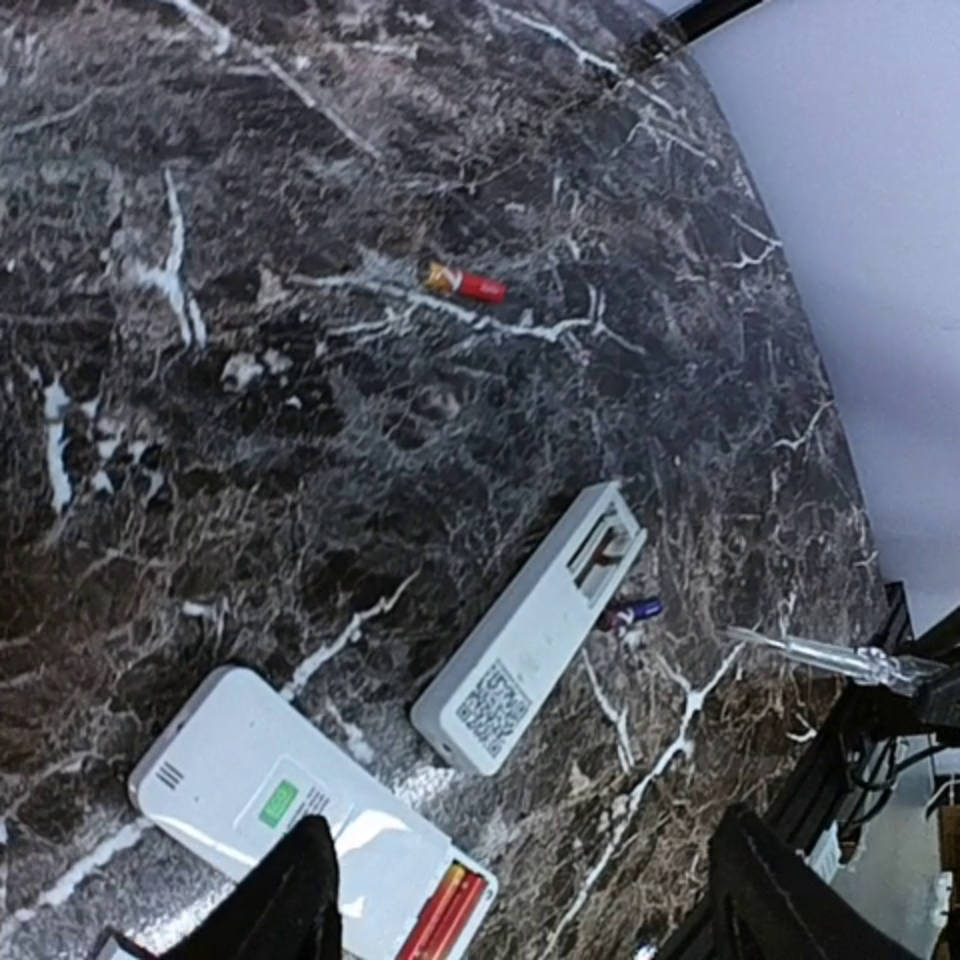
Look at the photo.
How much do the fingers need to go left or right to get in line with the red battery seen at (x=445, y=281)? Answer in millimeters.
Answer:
32 mm to the left to line up with the red battery seen at (x=445, y=281).
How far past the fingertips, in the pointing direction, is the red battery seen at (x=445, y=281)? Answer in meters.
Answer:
0.24 m forward.
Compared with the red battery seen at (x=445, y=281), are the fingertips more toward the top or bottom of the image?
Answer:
The fingertips are nearer the bottom of the image than the red battery seen at (x=445, y=281).
